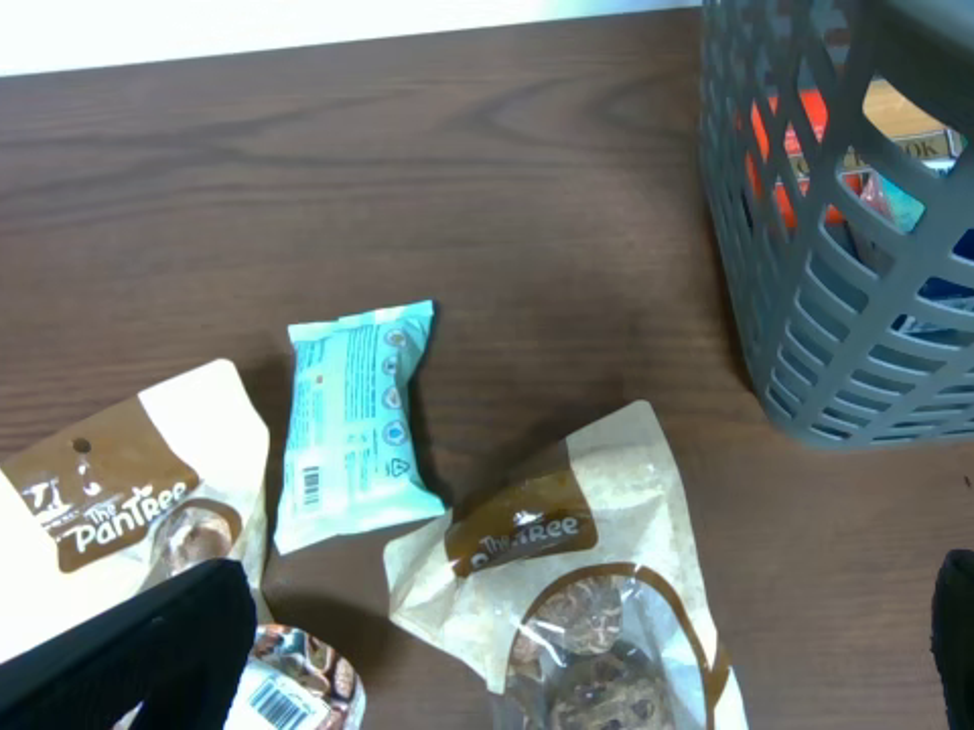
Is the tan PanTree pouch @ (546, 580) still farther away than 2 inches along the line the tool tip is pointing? yes
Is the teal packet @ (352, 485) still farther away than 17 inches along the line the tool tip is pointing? no
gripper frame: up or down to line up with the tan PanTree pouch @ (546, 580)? down
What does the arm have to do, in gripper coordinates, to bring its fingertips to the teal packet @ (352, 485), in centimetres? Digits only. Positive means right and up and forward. (-10.3, -12.3, 19.4)
